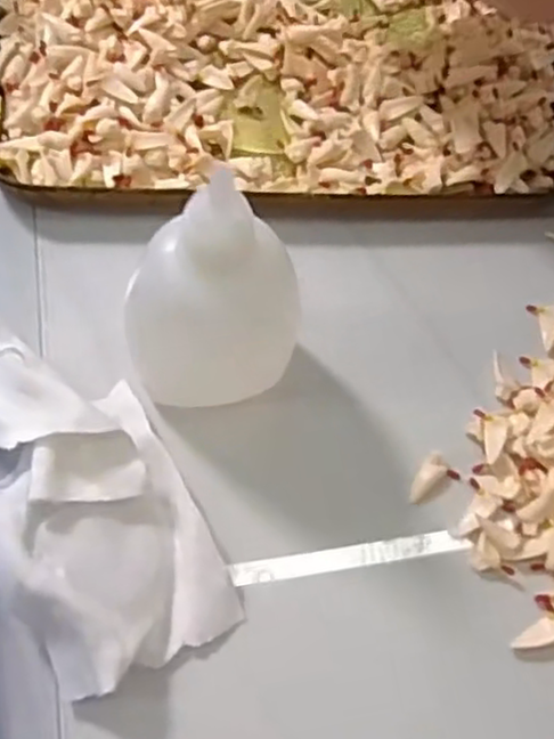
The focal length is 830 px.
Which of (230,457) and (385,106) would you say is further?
(385,106)

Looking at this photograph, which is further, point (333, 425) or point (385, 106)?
point (385, 106)

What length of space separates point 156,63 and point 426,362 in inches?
5.26

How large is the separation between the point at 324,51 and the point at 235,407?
13.4 cm

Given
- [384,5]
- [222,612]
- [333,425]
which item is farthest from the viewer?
[384,5]

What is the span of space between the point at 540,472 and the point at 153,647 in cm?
11.4

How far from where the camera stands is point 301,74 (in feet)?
0.926

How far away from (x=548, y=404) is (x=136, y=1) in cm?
19.1

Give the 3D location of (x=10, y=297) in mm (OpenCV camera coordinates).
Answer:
(-79, -22, 245)

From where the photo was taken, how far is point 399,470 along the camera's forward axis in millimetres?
238

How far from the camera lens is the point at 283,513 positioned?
23.4cm

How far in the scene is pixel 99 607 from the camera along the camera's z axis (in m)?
0.204

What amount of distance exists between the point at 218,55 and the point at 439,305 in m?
0.121

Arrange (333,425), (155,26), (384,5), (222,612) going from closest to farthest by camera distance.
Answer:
(222,612) < (333,425) < (155,26) < (384,5)

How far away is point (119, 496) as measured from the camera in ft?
0.712

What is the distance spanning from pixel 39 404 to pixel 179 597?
0.061 m

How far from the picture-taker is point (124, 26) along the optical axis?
274 millimetres

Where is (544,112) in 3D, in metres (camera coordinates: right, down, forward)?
(0.089, -0.086, 0.268)

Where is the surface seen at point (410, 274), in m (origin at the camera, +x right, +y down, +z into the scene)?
(0.043, -0.031, 0.262)

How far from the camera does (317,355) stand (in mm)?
247

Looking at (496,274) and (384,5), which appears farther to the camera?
(384,5)

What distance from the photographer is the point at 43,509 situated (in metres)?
0.215

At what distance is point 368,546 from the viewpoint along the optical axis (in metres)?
0.231
